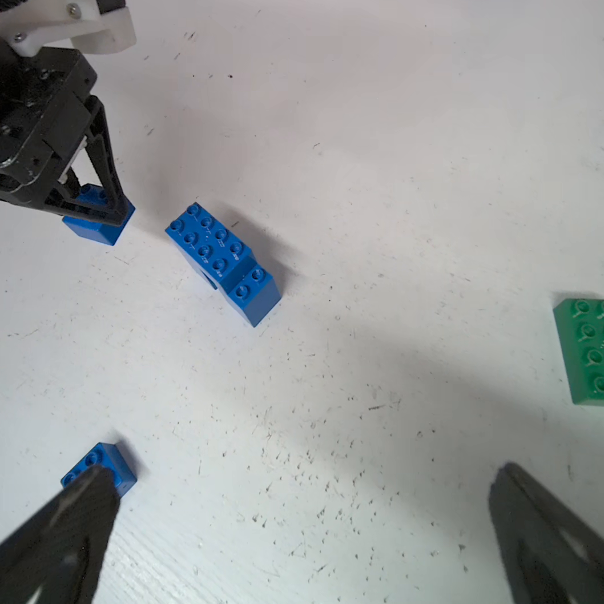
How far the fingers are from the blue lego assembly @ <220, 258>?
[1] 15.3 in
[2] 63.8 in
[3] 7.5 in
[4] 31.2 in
3
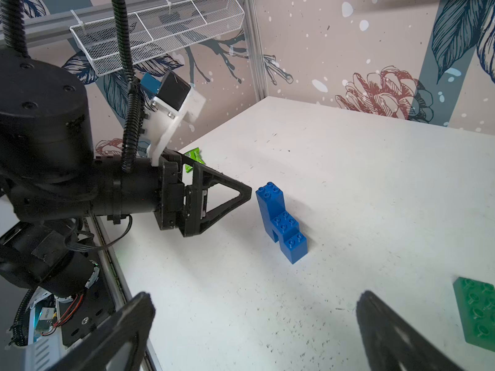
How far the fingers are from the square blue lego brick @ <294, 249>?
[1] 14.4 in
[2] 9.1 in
2
